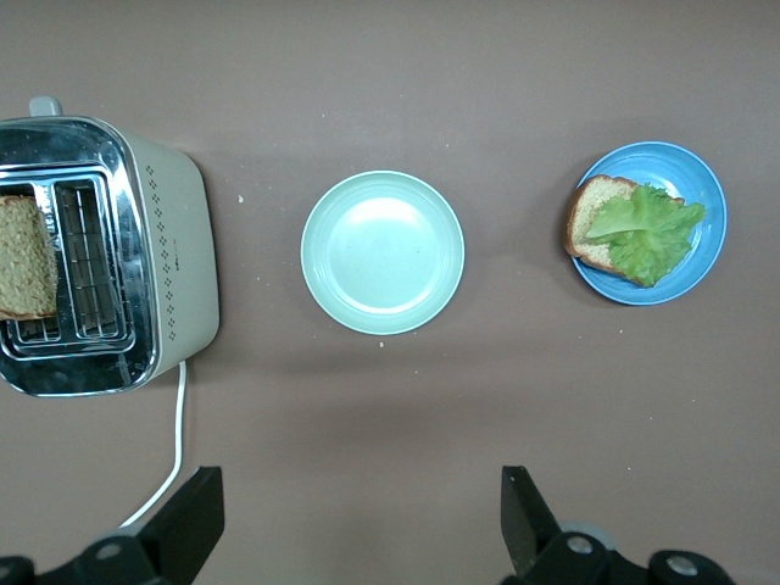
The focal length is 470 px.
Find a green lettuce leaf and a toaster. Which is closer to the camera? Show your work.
Green lettuce leaf: at (646, 228), depth ≈ 53.7 cm
Toaster: at (120, 198), depth ≈ 40.6 cm
Compare the depths: 40.6 < 53.7
Closer: toaster
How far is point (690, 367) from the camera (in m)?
0.62
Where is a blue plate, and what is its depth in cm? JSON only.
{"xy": [664, 165], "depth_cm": 57.6}
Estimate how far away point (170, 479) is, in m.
0.62
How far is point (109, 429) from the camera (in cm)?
62.0
